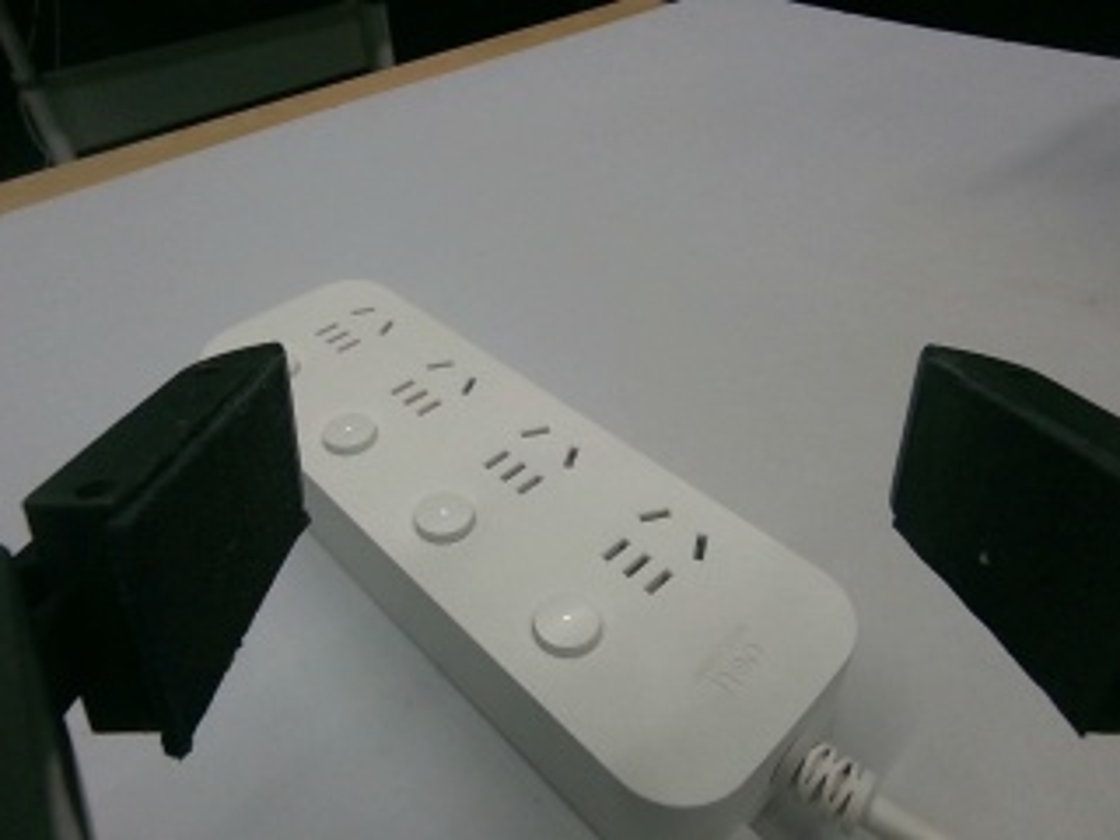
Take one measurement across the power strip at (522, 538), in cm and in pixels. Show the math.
Actual size ≈ 7.1 cm
Opposite edges: (418, 643), (619, 442)
Size in the image = √((619 − 418)² + (643 − 442)²) = 284 px
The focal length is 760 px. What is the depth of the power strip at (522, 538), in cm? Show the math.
Depth = focal length × actual size / size in the image = 760 × 7.1 / 284 = 19.0 cm
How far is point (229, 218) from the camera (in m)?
0.381
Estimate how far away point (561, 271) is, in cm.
33.1
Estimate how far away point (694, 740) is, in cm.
14.0
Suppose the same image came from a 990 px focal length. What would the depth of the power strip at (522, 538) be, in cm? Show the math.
Depth = focal length × actual size / size in the image = 990 × 7.1 / 284 = 24.8 cm
